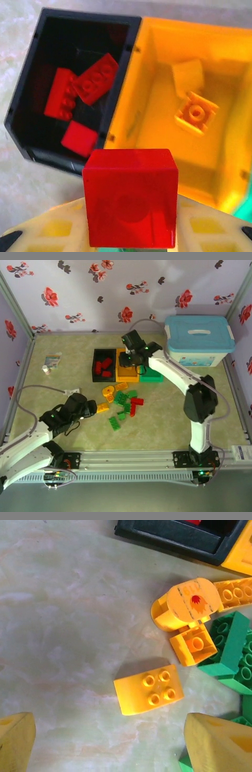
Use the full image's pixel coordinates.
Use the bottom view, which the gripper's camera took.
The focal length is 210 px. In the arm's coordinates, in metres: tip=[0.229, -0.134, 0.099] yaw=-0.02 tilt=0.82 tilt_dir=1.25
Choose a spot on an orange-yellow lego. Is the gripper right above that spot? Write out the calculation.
Orange-yellow lego: pixel (149, 689)
Going straight down, the gripper lands at: (78, 705)
Error right in the picture ≈ 0.056 m
Error up in the picture ≈ 0.015 m
Picture right, in the arm's axes = (cos(yaw), sin(yaw)) = (cos(-0.02), sin(-0.02)) = (1.000, -0.020)
Picture up, in the arm's axes = (-sin(yaw), cos(yaw)) = (0.020, 1.000)
Move = error right · picture right + error up · picture up = 0.056 · (1.000, -0.020) + 0.015 · (0.020, 1.000) = (0.056, 0.014) m
New position = tip + move = (0.229, -0.134) + (0.056, 0.014) = (0.285, -0.120) m
Distance to move = √(0.056² + 0.014²) = 0.058 m
Lined up (within 0.02 m)? 0.058 ≥ 0.02, so no
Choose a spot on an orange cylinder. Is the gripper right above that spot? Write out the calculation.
Orange cylinder: pixel (185, 604)
Going straight down, the gripper lands at: (78, 705)
Error right in the picture ≈ 0.089 m
Error up in the picture ≈ 0.093 m
Picture right, in the arm's axes = (cos(yaw), sin(yaw)) = (cos(-0.02), sin(-0.02)) = (1.000, -0.020)
Picture up, in the arm's axes = (-sin(yaw), cos(yaw)) = (0.020, 1.000)
Move = error right · picture right + error up · picture up = 0.089 · (1.000, -0.020) + 0.093 · (0.020, 1.000) = (0.091, 0.091) m
New position = tip + move = (0.229, -0.134) + (0.091, 0.091) = (0.320, -0.043) m
Distance to move = √(0.091² + 0.091²) = 0.129 m
Lined up (within 0.02 m)? 0.129 ≥ 0.02, so no
